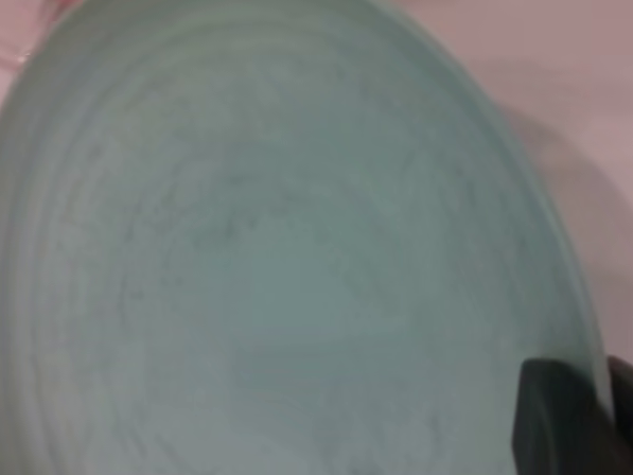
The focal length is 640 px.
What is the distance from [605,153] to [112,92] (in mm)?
159

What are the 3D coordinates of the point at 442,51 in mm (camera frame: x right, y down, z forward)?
(47, -70, 244)

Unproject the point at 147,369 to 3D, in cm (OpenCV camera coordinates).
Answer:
(-4.8, 3.8, 18.4)

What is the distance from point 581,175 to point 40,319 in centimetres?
18.3

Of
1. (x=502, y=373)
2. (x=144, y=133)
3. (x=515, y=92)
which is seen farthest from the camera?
(x=515, y=92)

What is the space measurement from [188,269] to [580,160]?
138 mm

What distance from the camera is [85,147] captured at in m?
0.187

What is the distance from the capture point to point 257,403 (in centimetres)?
16.6

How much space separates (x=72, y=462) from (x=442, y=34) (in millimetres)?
198

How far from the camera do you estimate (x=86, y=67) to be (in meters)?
0.180

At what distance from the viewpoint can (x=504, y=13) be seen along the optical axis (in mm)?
239

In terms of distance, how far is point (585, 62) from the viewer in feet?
0.736

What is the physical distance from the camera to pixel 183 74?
171mm

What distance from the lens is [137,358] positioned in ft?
0.610

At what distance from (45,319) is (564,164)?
0.179 metres

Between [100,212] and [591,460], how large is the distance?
14.6cm

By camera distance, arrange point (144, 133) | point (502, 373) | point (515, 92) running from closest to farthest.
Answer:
point (502, 373) < point (144, 133) < point (515, 92)

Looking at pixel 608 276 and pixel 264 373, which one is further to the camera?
pixel 608 276

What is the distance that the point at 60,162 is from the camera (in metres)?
0.190

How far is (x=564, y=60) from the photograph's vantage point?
0.747 feet

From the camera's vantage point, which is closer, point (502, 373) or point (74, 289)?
point (502, 373)

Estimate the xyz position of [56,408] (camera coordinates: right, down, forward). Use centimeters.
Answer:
(-8.0, 5.3, 19.9)
